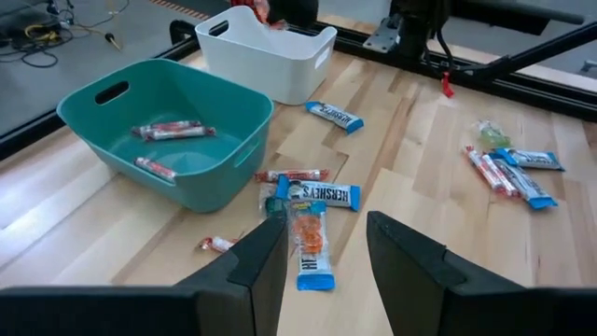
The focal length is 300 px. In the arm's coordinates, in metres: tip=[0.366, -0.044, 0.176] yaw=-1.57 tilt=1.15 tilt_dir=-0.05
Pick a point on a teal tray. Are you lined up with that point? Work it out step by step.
Teal tray: pixel (159, 91)
Spot straight below the gripper: below the picture
Gap right in the picture ~ -0.187 m
Gap up in the picture ~ 0.295 m
Picture right, in the arm's axes = (cos(yaw), sin(yaw)) = (cos(-1.57), sin(-1.57)) = (0.001, -1.000)
Picture up, in the arm's axes = (-sin(yaw), cos(yaw)) = (1.000, 0.001)
Move = gap right * picture right + gap up * picture up = -0.187 * (0.001, -1.000) + 0.295 * (1.000, 0.001) = (0.295, 0.187) m
Target = tip + move = (0.366, -0.044) + (0.295, 0.187) = (0.661, 0.143) m
Length of the move = sqrt(0.295**2 + 0.187**2) = 0.349 m
Lined up (within 0.02 m)? 0.349 >= 0.02, so no
